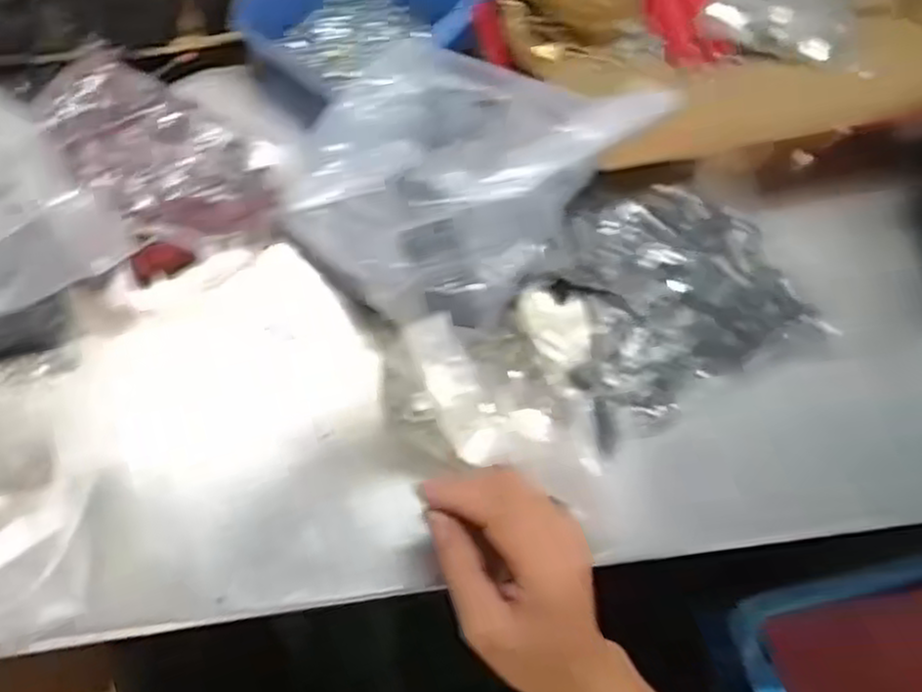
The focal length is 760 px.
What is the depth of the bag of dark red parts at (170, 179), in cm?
48.6
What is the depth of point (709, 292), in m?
0.457
